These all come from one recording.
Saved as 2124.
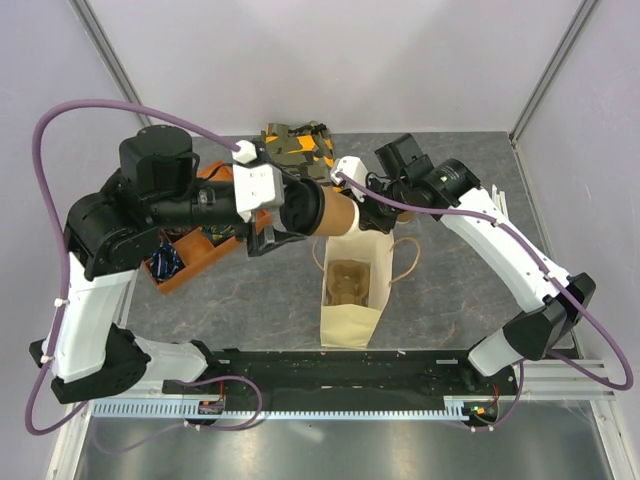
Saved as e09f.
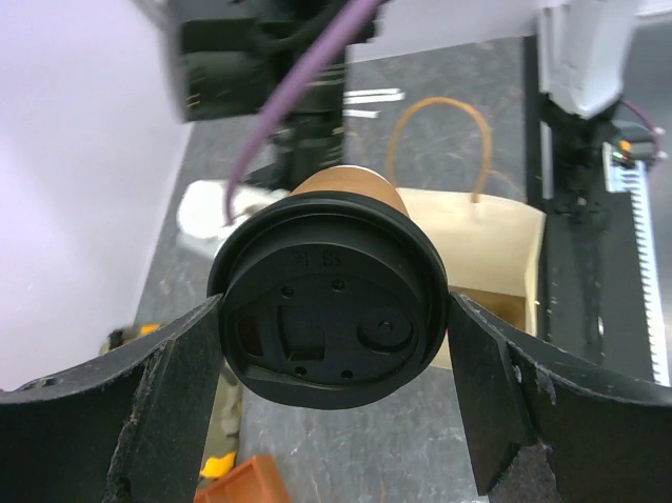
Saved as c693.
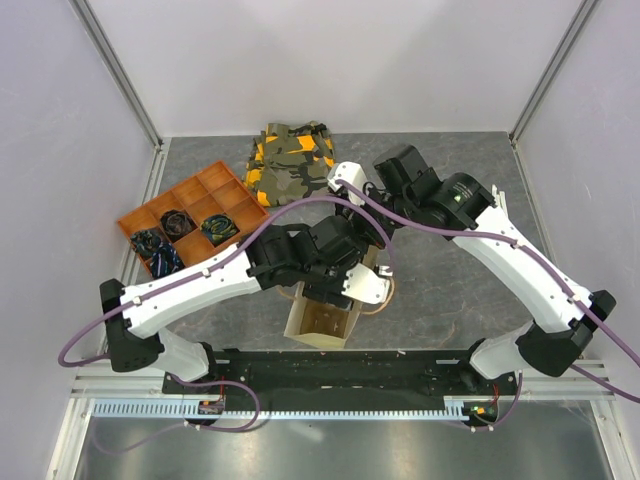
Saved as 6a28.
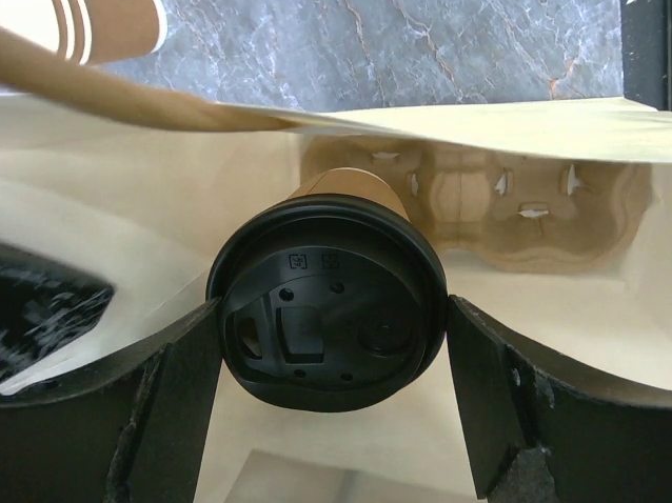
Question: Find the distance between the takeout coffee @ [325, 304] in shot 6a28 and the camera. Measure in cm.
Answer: 13.0 cm.

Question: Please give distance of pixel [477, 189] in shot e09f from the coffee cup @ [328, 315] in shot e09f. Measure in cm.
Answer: 56.5 cm.

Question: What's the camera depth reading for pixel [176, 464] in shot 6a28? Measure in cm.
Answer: 9.6 cm.

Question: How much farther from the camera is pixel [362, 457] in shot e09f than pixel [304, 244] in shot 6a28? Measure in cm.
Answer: 44.8 cm.

